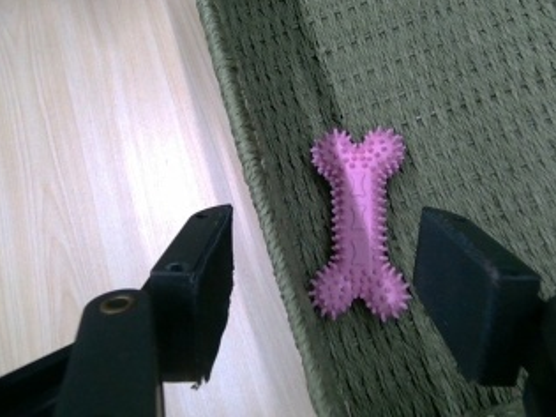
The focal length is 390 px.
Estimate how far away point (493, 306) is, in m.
0.070
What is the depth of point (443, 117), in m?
0.264
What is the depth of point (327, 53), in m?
0.285
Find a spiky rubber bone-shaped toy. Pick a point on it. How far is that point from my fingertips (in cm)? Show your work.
Where the fingertips would meet: at (317, 227), depth ≈ 11.2 cm
Spiky rubber bone-shaped toy: at (359, 274), depth ≈ 22.4 cm
Ahead = object depth − fingertip depth = 22.4 − 11.2 = 11.2 cm
Right of the fingertips ≈ 3.3 cm
Down from the fingertips ≈ 3.4 cm
Distance = √(ahead² + right² + down²) = √(11.2² + 3.3² + 3.4²) = 12.2 cm
